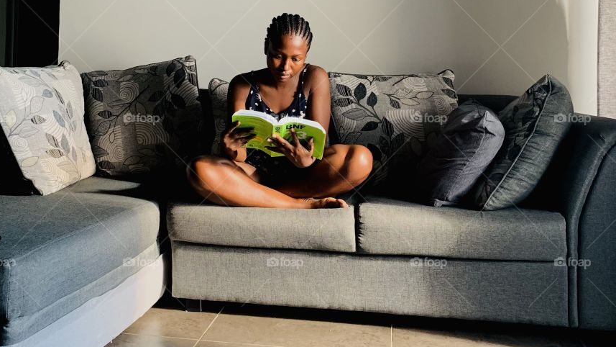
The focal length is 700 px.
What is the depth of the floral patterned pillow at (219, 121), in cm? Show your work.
Endpoints: (218, 78), (215, 154)
Actual span: about 33.4 cm
Span in the image = sqrt((218 - 215)^2 + (154 - 78)^2) = 76 px
Distance from the camera = focal length * actual span / span in the image = 700 * 33.4 / 76 = 307.6 cm
